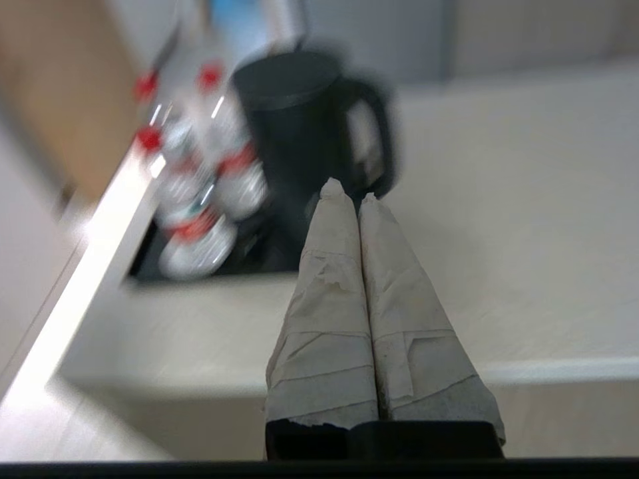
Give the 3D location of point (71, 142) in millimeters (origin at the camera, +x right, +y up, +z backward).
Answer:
(-1127, 443, -1935)

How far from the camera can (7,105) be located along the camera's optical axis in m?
1.645

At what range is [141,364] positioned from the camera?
486 mm

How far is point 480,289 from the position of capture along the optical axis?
19.02 inches

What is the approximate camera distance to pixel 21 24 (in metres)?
1.696

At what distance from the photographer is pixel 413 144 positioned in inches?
26.83

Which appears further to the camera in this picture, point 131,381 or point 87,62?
point 87,62

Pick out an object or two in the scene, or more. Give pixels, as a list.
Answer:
- kettle [305, 126]

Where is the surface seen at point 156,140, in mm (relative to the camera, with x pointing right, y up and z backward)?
(-182, 111, -478)

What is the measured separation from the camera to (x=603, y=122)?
0.635 meters

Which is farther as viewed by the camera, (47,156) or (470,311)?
(47,156)

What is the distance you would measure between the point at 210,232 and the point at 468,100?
49.0cm

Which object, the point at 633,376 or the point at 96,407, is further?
the point at 96,407

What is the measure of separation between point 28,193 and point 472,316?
1717 mm

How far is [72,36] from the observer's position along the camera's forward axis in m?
1.973

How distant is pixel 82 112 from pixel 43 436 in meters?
1.437

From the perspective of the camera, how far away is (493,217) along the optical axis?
552mm

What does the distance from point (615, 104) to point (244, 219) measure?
59.4 centimetres
